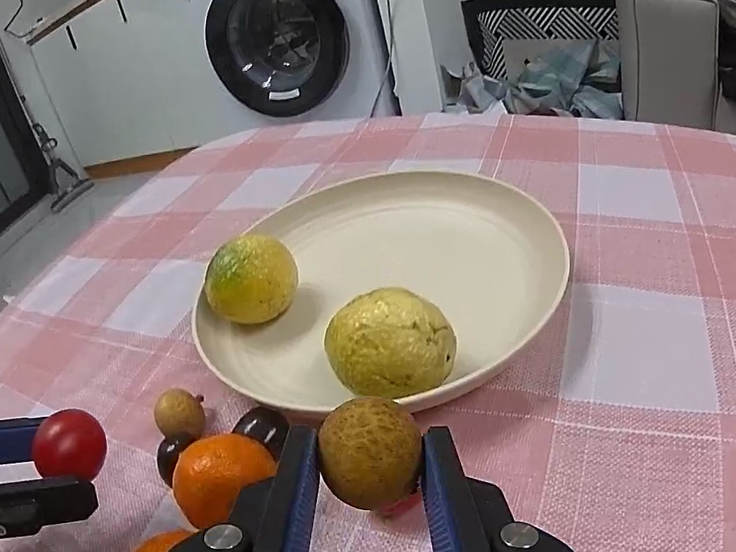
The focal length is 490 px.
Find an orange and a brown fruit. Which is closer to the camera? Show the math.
Orange: at (216, 465), depth ~ 16.1 cm
Brown fruit: at (368, 440), depth ~ 11.2 cm
Comparison: 11.2 < 16.1
Closer: brown fruit
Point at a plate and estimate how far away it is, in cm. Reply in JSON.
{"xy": [471, 244], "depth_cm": 27.7}
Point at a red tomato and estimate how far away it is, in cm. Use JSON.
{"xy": [69, 443], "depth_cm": 14.8}
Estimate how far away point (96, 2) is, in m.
1.411
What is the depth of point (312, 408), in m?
0.184
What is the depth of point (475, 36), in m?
1.463
